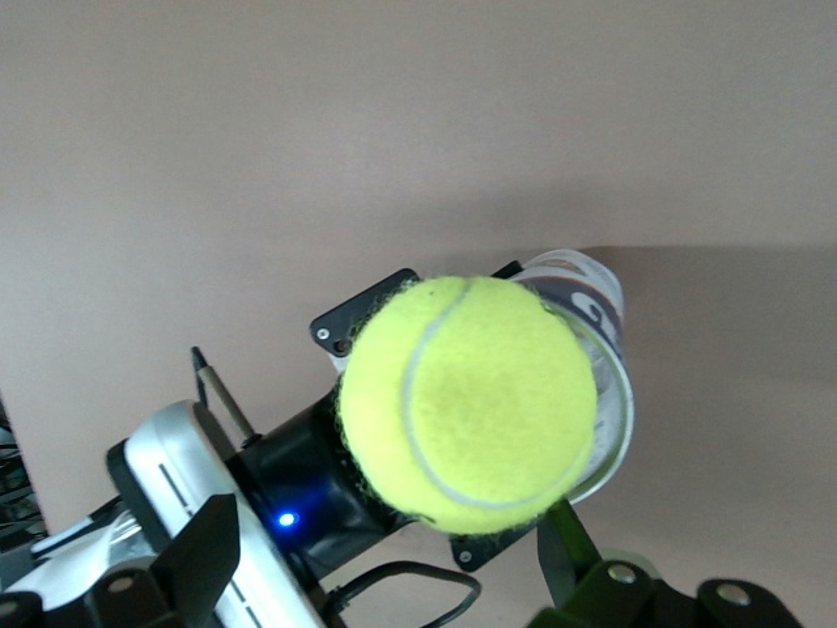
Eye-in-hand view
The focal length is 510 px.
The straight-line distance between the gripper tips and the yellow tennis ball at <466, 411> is 71 mm.
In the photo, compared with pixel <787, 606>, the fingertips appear higher.
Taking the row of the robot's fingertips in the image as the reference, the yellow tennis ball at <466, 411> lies above it.
